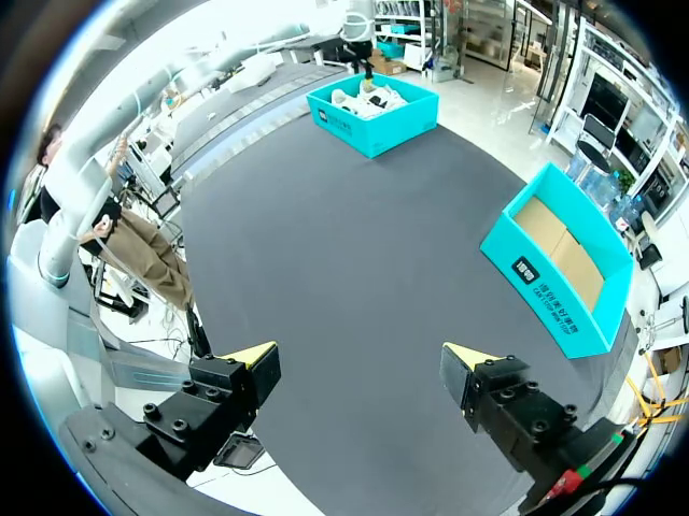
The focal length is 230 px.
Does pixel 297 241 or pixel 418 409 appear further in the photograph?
pixel 297 241

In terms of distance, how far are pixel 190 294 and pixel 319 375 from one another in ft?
4.908

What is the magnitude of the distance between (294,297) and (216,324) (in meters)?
0.233

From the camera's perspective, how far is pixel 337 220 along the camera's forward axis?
0.543m

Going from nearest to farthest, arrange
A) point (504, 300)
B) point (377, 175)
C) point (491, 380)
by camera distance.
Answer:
1. point (491, 380)
2. point (504, 300)
3. point (377, 175)

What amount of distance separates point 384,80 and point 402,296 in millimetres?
808

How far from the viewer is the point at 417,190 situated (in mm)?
552

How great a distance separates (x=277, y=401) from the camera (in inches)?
15.27

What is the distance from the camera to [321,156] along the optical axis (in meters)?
0.659

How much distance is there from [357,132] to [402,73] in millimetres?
3310

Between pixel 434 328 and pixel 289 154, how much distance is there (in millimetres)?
703

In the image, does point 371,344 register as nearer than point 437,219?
Yes

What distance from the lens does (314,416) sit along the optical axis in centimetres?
37.0

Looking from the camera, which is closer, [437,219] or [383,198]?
[437,219]

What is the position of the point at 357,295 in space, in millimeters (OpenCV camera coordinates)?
(-8, 63, 462)

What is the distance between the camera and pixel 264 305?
479 millimetres

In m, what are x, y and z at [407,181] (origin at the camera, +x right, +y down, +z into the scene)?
(0.122, -0.223, 0.569)

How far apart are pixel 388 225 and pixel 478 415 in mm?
480

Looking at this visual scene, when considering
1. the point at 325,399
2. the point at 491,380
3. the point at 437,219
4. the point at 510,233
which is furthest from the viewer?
the point at 437,219

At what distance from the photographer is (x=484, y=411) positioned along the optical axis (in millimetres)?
60

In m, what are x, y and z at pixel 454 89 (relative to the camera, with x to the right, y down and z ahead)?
(1.267, -2.384, 2.203)

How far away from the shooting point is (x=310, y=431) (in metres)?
0.356

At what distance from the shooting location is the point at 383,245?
1.640 feet
